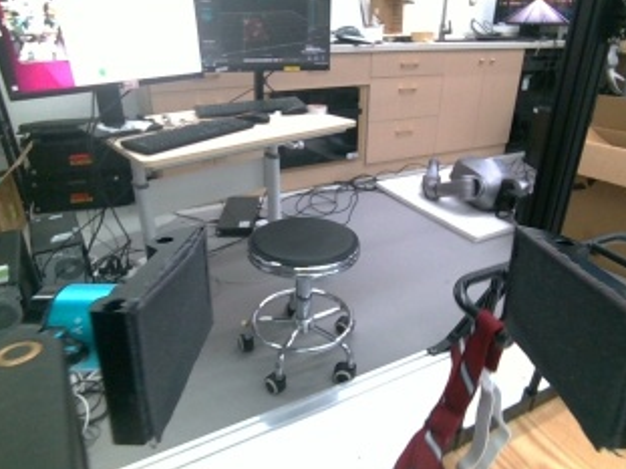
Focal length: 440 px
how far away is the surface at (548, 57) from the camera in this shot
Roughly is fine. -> 3.3 meters.
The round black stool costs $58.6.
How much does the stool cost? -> The stool costs $58.6.
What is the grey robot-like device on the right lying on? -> It is lying on a flat white board on the floor.
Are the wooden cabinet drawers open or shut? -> The wooden cabinet drawers are shut.
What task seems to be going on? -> No clear task is going on; the view just shows a lab workspace with a desk and a stool.
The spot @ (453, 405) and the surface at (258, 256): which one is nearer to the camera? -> The spot @ (453, 405).
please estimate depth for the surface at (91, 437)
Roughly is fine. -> 1.1 meters.
